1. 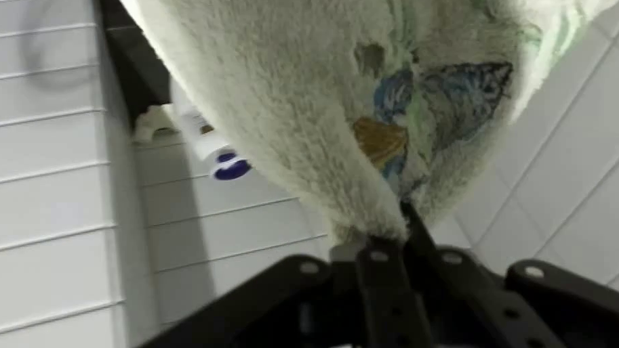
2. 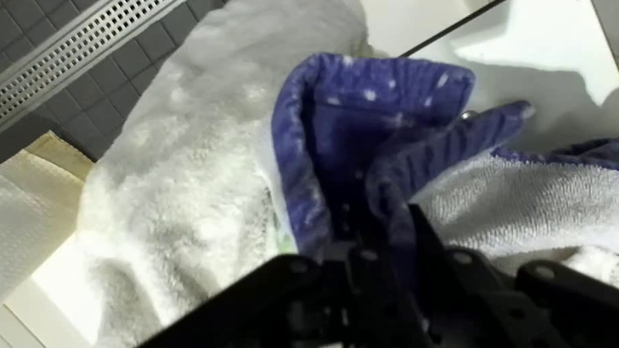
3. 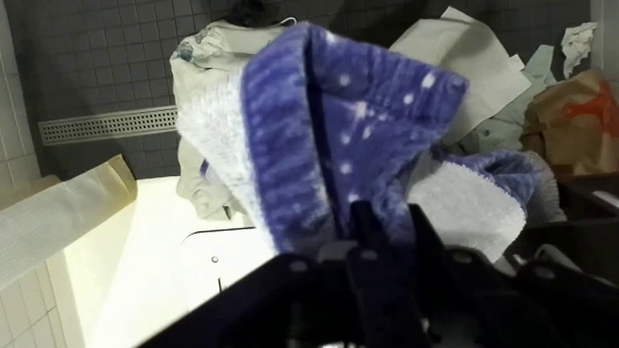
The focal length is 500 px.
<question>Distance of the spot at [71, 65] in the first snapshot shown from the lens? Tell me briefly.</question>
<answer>56.3 cm from the camera.</answer>
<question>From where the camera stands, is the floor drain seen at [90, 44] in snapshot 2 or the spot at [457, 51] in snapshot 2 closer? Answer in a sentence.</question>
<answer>The spot at [457, 51] in snapshot 2 is closest.</answer>
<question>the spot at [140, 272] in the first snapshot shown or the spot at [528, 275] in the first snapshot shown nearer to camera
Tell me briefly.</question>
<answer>the spot at [528, 275] in the first snapshot shown</answer>
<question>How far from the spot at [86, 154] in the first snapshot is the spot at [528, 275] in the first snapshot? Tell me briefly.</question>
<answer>Best guess: 46.0 cm.</answer>
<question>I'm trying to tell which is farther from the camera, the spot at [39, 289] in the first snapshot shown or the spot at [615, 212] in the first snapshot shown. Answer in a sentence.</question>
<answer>The spot at [615, 212] in the first snapshot shown is the farther one.</answer>
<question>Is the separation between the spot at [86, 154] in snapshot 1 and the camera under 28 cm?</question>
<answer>no</answer>
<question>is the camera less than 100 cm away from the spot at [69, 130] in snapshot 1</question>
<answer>yes</answer>
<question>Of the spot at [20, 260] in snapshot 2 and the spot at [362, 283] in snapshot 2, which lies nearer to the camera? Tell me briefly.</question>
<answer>Should be the spot at [362, 283] in snapshot 2.</answer>
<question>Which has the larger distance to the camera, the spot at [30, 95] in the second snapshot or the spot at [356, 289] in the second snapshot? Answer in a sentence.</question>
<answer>That would be the spot at [30, 95] in the second snapshot.</answer>
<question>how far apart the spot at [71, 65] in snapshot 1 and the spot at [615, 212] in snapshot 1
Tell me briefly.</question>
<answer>About 58.8 cm.</answer>
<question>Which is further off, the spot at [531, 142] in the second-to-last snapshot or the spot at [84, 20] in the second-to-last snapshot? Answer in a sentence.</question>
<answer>The spot at [84, 20] in the second-to-last snapshot, it's more distant.</answer>
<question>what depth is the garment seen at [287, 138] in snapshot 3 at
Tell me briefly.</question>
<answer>Roughly 15.9 cm.</answer>
